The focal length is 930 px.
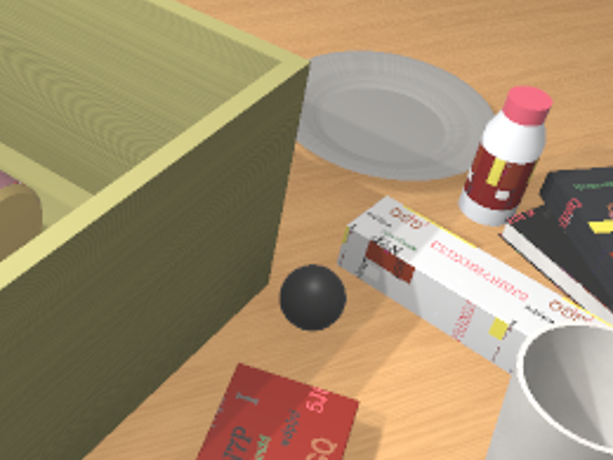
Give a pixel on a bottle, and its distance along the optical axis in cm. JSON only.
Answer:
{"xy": [505, 156], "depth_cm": 68.4}

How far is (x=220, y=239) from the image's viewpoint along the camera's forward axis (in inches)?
20.89

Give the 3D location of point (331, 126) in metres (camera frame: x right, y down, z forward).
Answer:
(0.018, -0.083, 0.783)

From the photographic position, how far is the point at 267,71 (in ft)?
1.747

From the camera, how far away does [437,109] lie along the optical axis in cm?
82.2

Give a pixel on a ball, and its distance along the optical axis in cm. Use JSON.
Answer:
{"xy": [312, 298], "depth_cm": 58.0}

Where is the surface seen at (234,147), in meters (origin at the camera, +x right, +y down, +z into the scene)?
(-0.038, -0.043, 0.492)

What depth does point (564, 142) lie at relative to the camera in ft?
2.699

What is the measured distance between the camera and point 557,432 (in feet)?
1.441

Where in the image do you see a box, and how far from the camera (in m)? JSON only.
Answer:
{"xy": [274, 447], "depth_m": 0.500}

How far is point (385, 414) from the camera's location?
56.6 centimetres

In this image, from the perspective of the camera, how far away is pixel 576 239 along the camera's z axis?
69.1 cm

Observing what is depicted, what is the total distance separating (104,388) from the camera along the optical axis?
48.6cm
